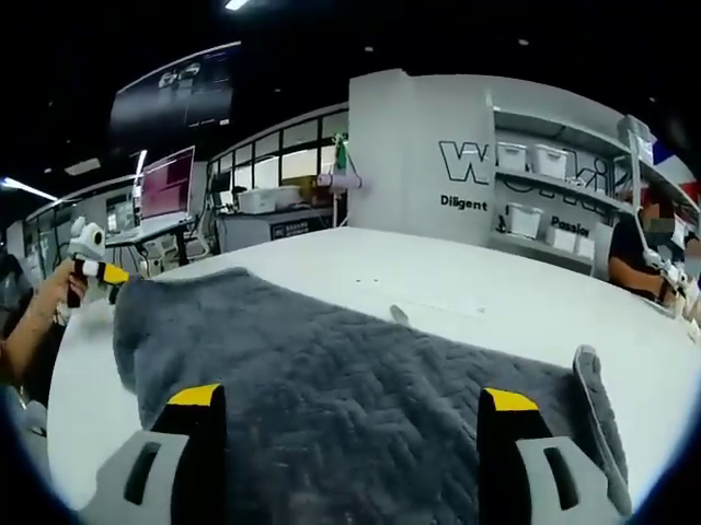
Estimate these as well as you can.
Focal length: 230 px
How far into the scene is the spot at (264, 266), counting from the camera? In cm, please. ~52.8 cm
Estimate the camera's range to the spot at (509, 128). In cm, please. ~151.0 cm
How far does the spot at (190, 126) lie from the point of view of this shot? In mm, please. ~489 mm
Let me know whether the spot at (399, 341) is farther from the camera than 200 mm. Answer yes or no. yes
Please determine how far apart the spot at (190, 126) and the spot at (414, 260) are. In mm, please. ~845 mm
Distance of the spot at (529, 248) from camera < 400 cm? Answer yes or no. yes
